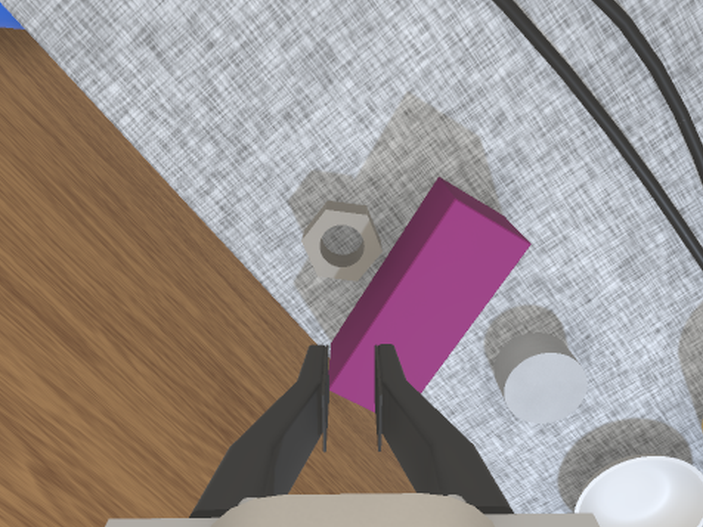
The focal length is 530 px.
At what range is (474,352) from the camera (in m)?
0.34

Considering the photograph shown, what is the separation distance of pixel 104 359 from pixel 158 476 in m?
0.09

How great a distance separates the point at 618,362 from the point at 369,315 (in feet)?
0.57

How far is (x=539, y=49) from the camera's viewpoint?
26.7 centimetres

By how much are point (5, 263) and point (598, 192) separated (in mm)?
361

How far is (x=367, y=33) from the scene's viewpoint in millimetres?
270

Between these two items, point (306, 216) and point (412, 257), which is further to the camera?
point (306, 216)

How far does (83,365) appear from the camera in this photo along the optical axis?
1.114 feet

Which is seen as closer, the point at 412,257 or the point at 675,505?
the point at 412,257

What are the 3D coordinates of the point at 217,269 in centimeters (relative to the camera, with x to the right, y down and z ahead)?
(-14.4, 0.6, 57.9)

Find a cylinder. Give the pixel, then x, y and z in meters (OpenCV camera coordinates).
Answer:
[539,378], at (0.111, 0.068, 0.314)

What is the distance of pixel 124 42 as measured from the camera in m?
0.27

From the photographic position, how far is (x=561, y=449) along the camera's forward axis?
36.2 cm

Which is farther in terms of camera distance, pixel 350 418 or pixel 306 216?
pixel 350 418

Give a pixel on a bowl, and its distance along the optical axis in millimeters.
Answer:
(647,499), 373 millimeters

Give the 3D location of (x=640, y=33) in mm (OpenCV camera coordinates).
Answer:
(145, -115, 264)

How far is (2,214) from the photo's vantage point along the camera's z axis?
36.2 centimetres

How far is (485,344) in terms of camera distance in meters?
0.33

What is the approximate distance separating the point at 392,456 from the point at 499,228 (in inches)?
18.90

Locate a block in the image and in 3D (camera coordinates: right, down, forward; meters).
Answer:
(426, 291), at (0.037, 0.014, 0.264)

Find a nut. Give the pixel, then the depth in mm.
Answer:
[334,260], 301 mm
